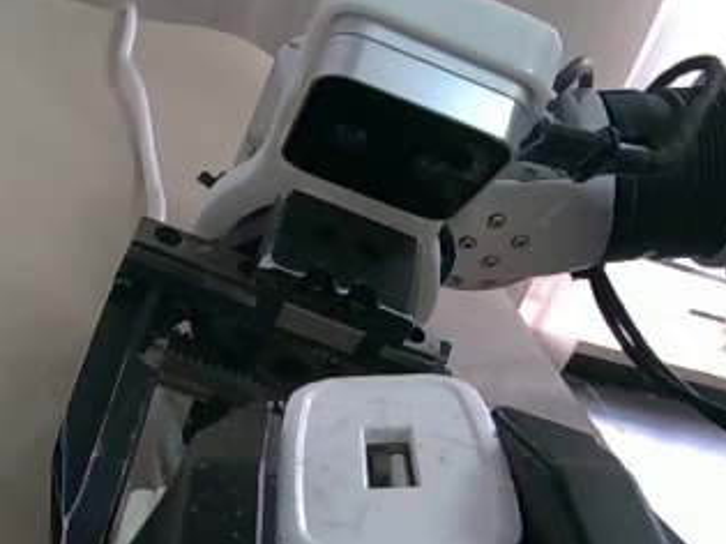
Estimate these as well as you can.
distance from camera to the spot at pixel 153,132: 424 mm.
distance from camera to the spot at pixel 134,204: 351 mm.
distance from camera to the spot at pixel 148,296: 196 mm.
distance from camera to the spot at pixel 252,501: 75 mm.
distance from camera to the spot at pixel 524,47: 176 mm.
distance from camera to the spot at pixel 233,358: 205 mm.
